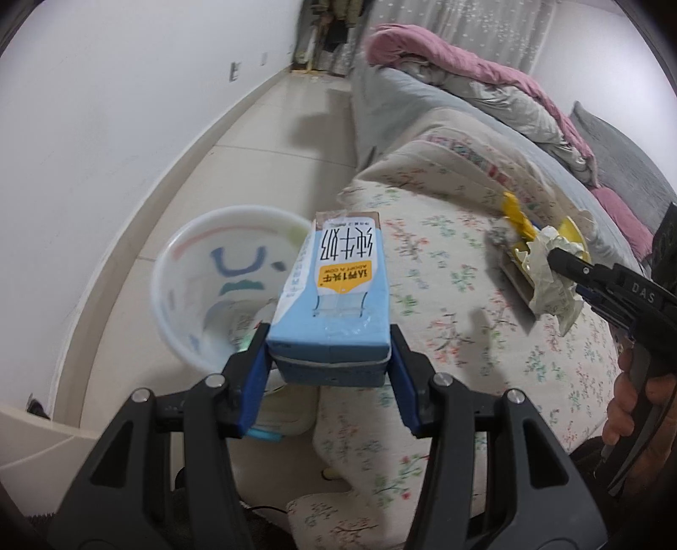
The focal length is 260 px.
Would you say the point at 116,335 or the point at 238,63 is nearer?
the point at 116,335

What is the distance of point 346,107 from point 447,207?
59.83 inches

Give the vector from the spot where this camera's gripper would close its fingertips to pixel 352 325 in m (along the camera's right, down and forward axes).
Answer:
(0.009, -0.014, -0.042)

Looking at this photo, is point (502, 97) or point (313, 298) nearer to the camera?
point (313, 298)

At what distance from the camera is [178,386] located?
0.39m

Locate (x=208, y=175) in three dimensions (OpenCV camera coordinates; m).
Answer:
(-0.394, -0.301, 0.764)

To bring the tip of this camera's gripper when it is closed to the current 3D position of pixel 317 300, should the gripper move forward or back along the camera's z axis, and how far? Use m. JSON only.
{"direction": "back", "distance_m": 0.036}

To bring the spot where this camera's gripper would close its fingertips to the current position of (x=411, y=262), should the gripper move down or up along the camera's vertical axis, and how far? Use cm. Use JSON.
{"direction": "up", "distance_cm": 3.9}

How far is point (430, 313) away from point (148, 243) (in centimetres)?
65.9

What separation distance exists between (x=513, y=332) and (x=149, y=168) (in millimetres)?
789

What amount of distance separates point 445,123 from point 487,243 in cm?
18.7

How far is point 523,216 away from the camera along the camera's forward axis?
0.27 meters

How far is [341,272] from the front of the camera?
10.5 centimetres

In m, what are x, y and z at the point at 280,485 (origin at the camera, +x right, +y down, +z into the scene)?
(-0.082, 0.381, 0.329)

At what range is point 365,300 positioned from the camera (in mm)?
97

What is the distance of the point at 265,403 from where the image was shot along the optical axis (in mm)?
316

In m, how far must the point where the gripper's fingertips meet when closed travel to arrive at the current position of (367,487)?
0.13

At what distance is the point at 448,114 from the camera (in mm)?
322

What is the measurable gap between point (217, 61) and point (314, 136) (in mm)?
570

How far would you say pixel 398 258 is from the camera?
0.832ft

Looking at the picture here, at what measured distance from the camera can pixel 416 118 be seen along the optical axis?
1.335ft

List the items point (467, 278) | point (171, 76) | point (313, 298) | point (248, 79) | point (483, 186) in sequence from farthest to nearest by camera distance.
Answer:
point (248, 79) → point (171, 76) → point (483, 186) → point (467, 278) → point (313, 298)

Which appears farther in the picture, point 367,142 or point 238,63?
point 238,63

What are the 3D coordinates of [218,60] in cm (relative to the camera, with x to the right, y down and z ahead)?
(-39.2, -74.1, 65.4)

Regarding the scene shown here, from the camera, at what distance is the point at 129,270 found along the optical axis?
1.625ft

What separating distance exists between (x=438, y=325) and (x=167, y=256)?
25.5 cm

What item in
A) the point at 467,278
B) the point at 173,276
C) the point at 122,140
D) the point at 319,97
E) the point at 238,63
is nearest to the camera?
the point at 173,276
